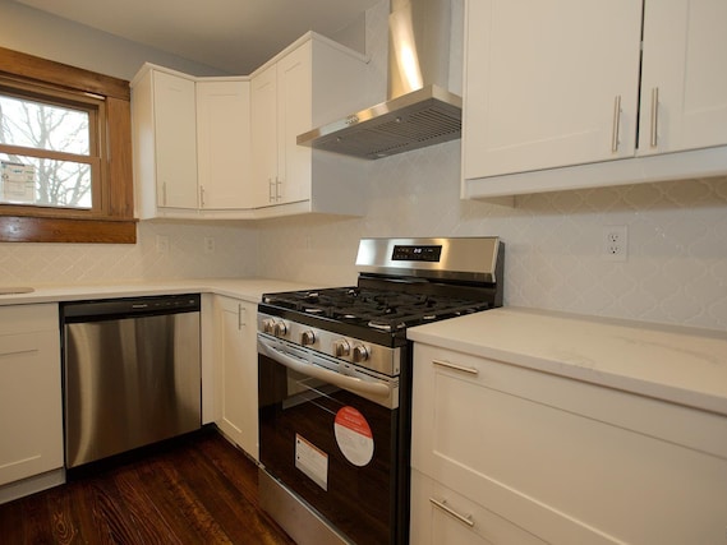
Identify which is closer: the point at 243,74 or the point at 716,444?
the point at 716,444

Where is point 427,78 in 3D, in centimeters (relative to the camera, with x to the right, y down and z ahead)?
(28, -86, 168)

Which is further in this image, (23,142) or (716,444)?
(23,142)

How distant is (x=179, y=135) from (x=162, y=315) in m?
1.15

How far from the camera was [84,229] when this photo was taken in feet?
7.63

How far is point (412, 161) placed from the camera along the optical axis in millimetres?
1944

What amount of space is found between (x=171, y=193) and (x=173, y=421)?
1.37 m

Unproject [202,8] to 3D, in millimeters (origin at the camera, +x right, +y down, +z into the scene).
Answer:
(-910, -1493, 2114)

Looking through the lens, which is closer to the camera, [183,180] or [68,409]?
[68,409]

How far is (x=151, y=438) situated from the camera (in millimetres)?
2031

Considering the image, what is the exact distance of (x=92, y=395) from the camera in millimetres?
1844

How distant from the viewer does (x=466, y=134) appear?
1322 mm

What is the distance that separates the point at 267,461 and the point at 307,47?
199cm

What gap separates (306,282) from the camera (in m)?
2.60

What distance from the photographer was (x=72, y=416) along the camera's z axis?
1797 millimetres

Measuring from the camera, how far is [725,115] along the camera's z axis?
2.81 ft

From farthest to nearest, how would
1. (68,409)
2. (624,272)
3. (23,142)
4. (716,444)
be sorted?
(23,142)
(68,409)
(624,272)
(716,444)

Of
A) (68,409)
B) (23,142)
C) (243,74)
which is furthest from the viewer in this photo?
(243,74)

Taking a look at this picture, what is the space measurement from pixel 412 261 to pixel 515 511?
1077 mm

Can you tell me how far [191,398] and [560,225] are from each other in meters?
2.09

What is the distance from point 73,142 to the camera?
92.1 inches

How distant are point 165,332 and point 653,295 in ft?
7.21

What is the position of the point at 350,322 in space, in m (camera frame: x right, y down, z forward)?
(-0.04, 0.16, 1.22)
